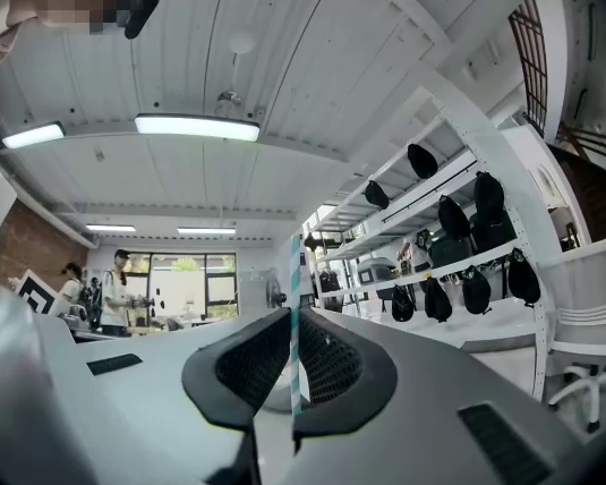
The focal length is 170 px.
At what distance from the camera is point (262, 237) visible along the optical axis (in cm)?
516.1

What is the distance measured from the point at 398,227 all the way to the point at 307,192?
213.5 cm

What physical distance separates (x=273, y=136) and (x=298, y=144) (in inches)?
13.32

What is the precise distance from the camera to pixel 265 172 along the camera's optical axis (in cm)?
246.7

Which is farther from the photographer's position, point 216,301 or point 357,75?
point 216,301

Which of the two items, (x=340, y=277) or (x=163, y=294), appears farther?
(x=340, y=277)

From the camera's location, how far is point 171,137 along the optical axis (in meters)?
1.478

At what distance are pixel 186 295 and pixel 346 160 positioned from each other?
4996 millimetres

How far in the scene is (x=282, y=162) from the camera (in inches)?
91.48

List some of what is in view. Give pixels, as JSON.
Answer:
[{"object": "green-and-white striped straw", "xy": [295, 275]}]

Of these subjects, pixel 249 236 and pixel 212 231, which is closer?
pixel 212 231

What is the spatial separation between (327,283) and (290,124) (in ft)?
14.338

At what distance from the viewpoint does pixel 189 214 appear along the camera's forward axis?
2.914 meters

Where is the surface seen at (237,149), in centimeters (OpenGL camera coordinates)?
(-84.2, 119.9, -191.1)

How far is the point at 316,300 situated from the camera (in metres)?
5.302

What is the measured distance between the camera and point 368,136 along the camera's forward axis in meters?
1.871

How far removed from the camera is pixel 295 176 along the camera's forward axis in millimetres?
2671

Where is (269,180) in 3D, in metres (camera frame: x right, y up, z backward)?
(-0.555, 1.014, -2.656)
